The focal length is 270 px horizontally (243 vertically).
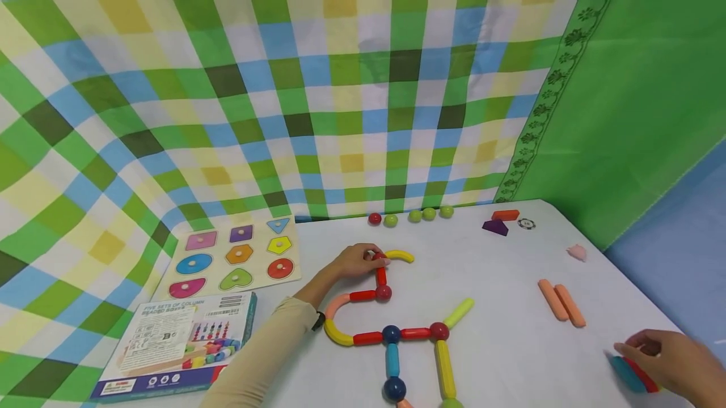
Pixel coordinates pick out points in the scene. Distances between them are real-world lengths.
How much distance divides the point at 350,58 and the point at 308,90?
99 mm

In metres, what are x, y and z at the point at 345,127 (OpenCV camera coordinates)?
(-0.026, -0.176, 0.540)

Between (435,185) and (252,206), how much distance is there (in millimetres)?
476

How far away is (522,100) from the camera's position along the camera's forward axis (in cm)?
53.7

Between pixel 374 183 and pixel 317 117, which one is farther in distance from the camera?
pixel 374 183

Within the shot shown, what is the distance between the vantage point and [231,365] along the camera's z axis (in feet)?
1.112

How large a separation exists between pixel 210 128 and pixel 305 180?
228 millimetres

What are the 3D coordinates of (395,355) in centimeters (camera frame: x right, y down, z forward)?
(6.1, 27.8, 44.3)

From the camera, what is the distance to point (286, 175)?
63.9cm

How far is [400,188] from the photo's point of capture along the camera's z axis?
26.54 inches

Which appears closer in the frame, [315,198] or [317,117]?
[317,117]

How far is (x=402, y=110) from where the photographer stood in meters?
0.518

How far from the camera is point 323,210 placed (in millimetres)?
725

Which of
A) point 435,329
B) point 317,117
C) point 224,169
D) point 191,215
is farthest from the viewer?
point 191,215

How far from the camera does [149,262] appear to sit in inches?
23.07

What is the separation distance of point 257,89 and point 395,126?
27.1 cm

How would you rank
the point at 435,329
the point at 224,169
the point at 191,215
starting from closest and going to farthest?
the point at 435,329 < the point at 224,169 < the point at 191,215

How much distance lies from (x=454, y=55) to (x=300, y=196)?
470mm

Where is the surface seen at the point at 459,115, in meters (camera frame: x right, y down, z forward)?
(0.203, -0.199, 0.533)

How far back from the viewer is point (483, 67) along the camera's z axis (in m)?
0.478

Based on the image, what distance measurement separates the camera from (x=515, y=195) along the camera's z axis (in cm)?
74.6

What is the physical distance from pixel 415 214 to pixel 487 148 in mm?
243
